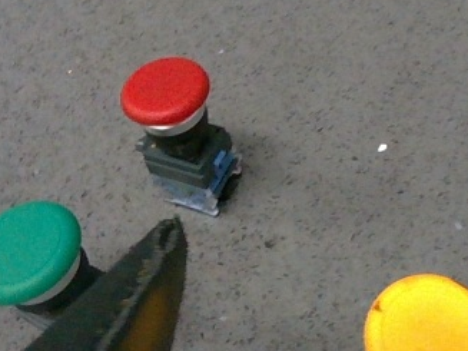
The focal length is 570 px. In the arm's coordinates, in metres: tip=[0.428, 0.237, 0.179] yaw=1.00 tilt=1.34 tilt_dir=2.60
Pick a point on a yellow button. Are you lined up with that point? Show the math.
Yellow button: pixel (430, 340)
Spot straight below the gripper: below the image
Offset right in the image ≈ 0.019 m
Offset up in the image ≈ 0.016 m
Image right, in the arm's axes = (cos(yaw), sin(yaw)) = (cos(1.00), sin(1.00)) = (0.540, 0.841)
Image up, in the arm's axes = (-sin(yaw), cos(yaw)) = (-0.841, 0.540)
Move = offset right × image right + offset up × image up = 0.019 × (0.540, 0.841) + 0.016 × (-0.841, 0.540) = (-0.003, 0.025) m
Target = tip + move = (0.428, 0.237) + (-0.003, 0.025) = (0.425, 0.262) m
Distance to move = √((-0.003)² + 0.025²) = 0.025 m
Lined up (within 0.02 m)? 0.025 ≥ 0.02, so no
